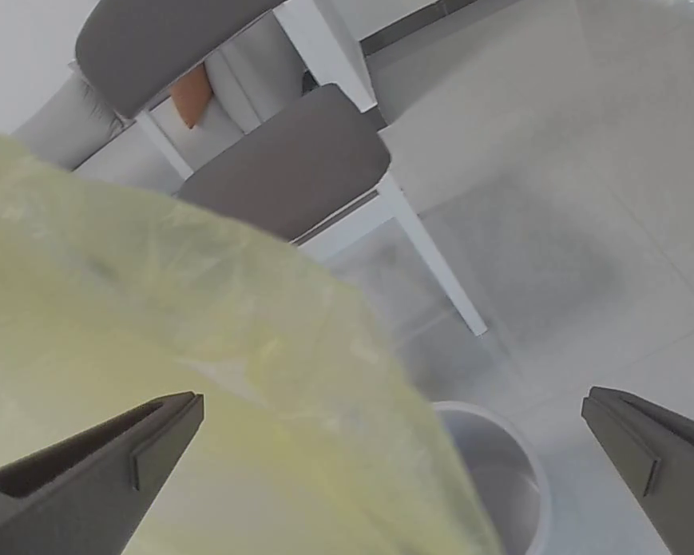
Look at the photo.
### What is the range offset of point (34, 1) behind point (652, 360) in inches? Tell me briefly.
Around 34 inches, I think.

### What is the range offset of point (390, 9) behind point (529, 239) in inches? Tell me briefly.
Around 34 inches, I think.

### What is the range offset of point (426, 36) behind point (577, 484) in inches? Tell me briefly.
Around 45 inches, I think.

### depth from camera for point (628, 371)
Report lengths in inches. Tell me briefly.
Depth: 22 inches.

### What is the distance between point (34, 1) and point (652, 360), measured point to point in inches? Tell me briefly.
102 inches

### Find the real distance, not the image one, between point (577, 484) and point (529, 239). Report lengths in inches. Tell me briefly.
About 19 inches apart.

